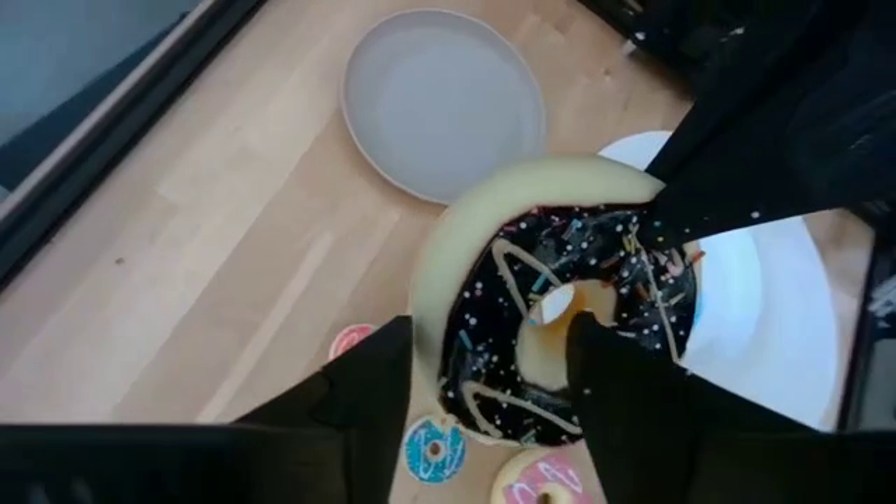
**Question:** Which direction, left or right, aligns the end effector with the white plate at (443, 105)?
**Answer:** left

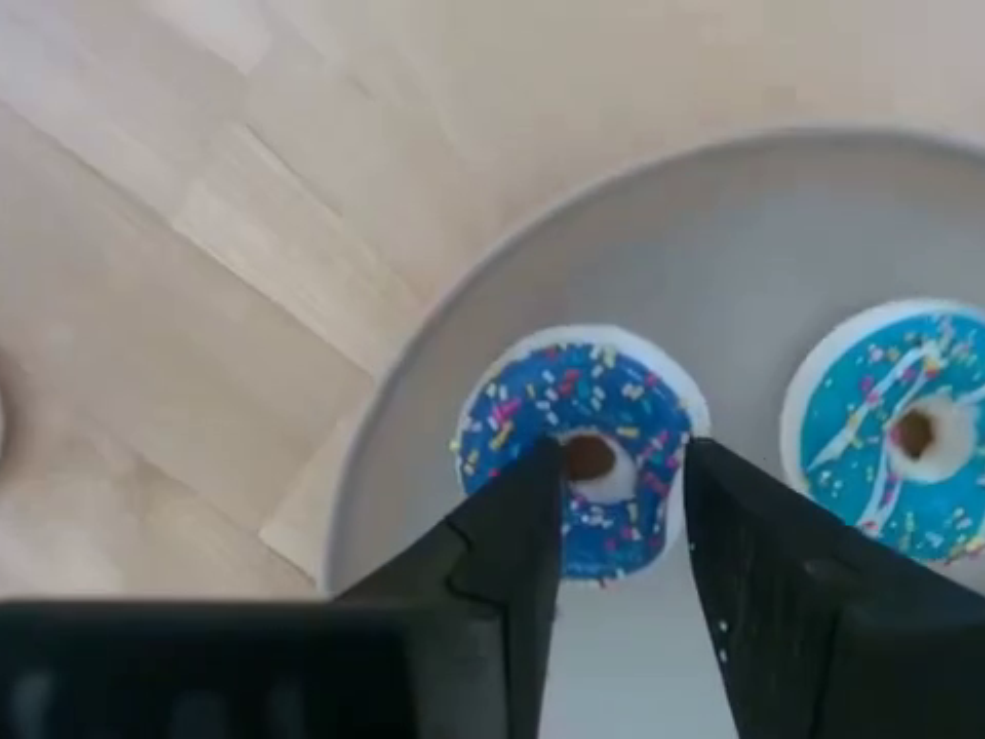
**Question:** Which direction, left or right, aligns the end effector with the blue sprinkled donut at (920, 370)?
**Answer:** right

